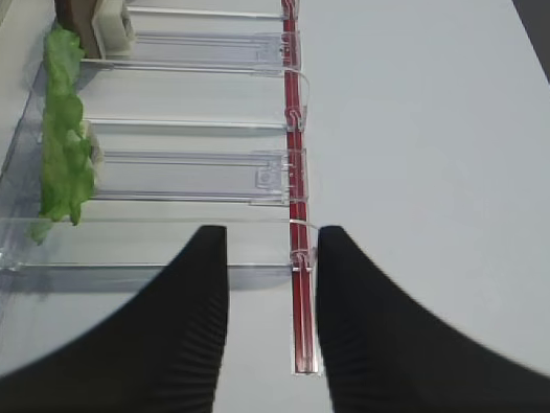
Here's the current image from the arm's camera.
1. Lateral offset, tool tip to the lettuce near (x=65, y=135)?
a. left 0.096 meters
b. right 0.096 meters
a
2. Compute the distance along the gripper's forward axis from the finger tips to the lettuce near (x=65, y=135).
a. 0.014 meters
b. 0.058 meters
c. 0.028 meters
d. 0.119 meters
d
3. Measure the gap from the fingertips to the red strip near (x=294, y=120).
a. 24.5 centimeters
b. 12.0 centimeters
a
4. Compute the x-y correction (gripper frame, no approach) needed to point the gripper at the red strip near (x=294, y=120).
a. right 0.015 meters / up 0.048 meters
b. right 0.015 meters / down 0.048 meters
b
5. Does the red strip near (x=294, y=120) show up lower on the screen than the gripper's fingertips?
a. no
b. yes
a
